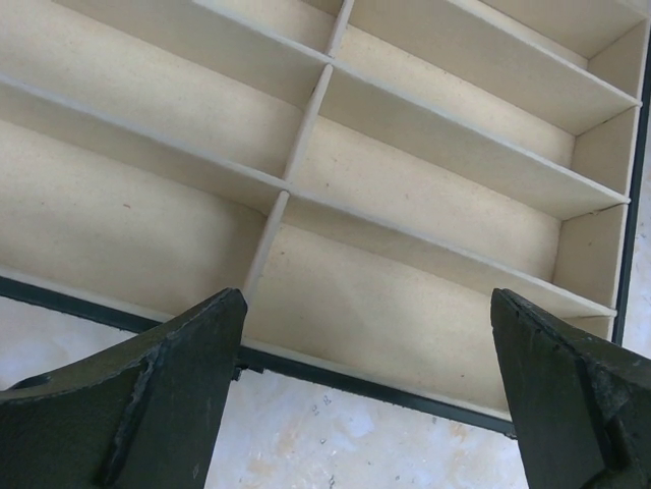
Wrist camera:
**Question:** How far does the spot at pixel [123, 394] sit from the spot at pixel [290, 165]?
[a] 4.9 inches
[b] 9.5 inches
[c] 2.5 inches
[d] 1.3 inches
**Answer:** [a]

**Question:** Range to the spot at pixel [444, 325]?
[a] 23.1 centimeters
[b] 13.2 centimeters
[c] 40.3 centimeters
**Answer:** [a]

